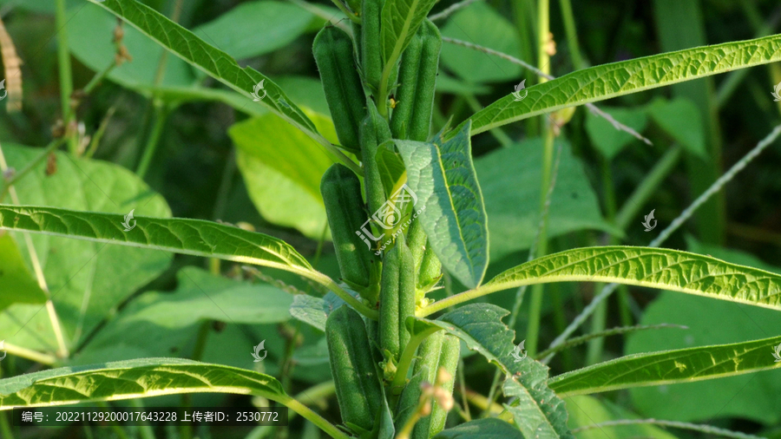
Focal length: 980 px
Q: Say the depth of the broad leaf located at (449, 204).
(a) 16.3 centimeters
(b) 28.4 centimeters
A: a
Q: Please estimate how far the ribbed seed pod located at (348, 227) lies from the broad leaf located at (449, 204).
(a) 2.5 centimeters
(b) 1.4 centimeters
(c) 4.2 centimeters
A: c
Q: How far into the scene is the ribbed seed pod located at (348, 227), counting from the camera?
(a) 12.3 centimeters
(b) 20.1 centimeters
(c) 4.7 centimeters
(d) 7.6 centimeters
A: b
